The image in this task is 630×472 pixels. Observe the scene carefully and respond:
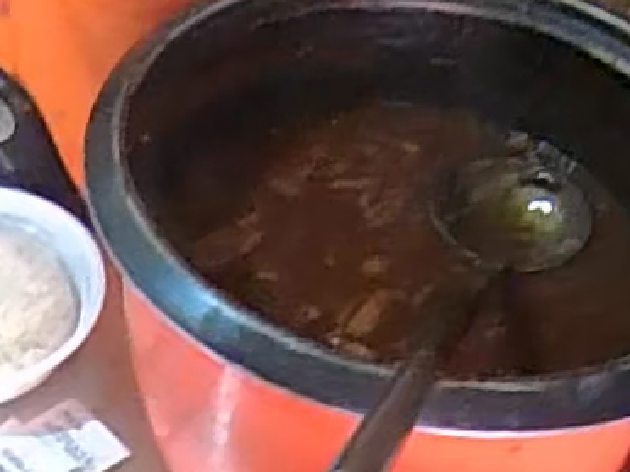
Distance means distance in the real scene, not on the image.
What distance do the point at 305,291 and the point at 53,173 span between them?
0.681 ft

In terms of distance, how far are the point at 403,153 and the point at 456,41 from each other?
6.1cm

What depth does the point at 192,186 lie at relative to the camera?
54.7cm

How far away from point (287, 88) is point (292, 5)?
41 mm

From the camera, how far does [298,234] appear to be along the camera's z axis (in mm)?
553

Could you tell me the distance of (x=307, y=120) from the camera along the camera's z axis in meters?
0.577

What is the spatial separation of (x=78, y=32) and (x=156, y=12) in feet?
0.171

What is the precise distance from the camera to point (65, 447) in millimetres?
610

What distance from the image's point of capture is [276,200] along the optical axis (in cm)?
56.7

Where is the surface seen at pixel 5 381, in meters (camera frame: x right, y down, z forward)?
(-0.169, 0.080, 0.607)

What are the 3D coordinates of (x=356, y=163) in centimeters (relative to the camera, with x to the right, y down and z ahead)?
(2.0, -3.6, 58.3)

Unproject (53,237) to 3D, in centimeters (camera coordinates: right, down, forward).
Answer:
(-15.4, 0.1, 66.0)

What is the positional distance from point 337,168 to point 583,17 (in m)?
0.132

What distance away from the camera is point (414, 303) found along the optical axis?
52.4 cm

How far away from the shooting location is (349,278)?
1.764 feet

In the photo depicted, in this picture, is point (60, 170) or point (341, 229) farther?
point (60, 170)

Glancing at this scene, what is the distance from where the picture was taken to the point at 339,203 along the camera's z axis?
22.39 inches

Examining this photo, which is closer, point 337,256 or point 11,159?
point 337,256

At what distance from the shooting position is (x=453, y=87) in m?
0.598

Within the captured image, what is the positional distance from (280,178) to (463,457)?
0.645ft
